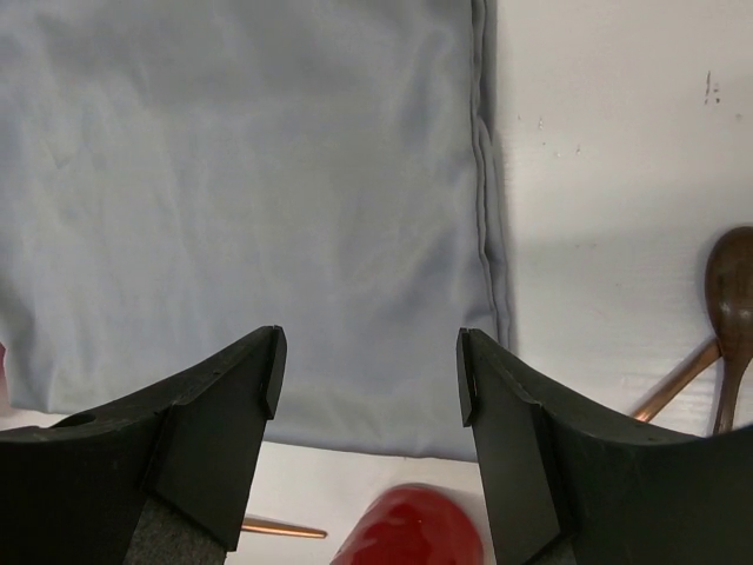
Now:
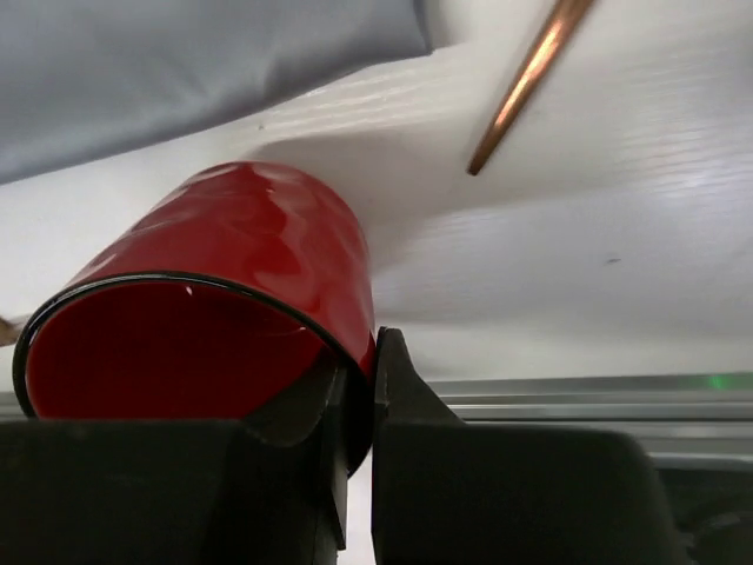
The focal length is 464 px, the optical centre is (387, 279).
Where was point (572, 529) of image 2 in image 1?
on the gripper
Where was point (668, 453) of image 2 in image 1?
out of view
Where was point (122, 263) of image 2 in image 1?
out of view
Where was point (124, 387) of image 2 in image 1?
out of view
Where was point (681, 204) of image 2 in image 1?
out of view
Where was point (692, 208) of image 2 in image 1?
out of view
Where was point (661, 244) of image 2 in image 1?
out of view
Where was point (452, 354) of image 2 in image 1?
out of view
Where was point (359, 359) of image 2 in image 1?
on the gripper
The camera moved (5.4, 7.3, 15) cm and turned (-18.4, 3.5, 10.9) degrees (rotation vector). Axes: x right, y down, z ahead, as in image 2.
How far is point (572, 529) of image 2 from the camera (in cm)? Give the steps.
Same point in image 1: it moves with the camera, so can't triangulate
Estimated depth ≈ 2.9 cm
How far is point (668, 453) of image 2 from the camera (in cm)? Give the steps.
Same point in image 1: out of view, so can't triangulate
Estimated depth ≈ 21.8 cm
